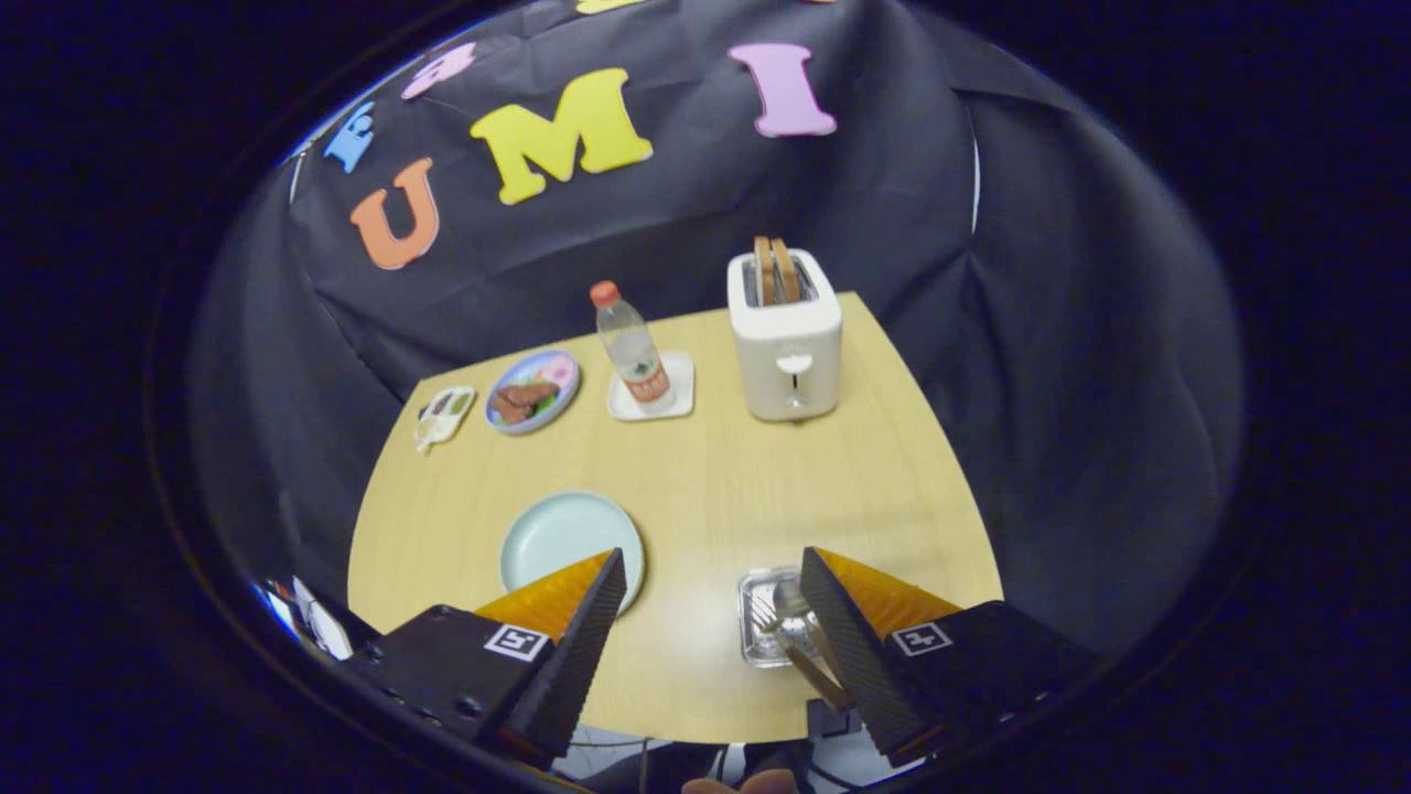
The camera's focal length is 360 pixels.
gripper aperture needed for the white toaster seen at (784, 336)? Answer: Roughly 11.7 cm.
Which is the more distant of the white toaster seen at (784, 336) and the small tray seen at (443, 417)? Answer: That's the small tray.
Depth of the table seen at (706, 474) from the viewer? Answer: The depth is 43.8 cm.
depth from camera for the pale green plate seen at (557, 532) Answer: The pale green plate seen at (557, 532) sits about 40.4 cm away.
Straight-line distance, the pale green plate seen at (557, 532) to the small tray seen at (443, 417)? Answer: About 44.7 cm.
